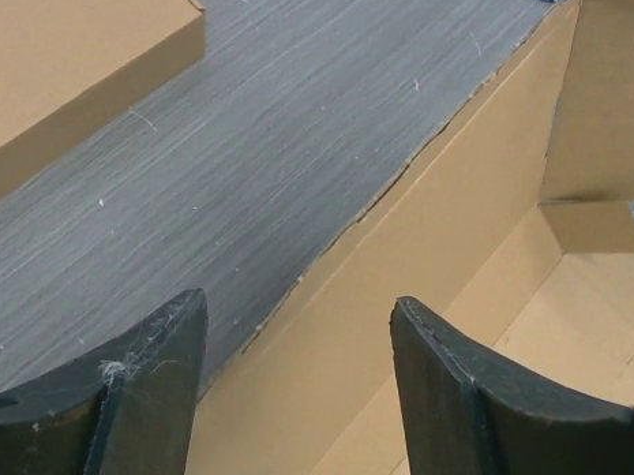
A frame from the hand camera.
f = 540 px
Is the target, the cardboard at column 554, row 268, left or right of where the fingers are?
Right
i need the depth for the box at column 26, row 23
Around 408 mm
Forward gap along the tool axis between gripper tips and the cardboard at column 554, row 268?
Around 182 mm
The gripper must shift which way to line up with the box at column 26, row 23, left or right?
Left
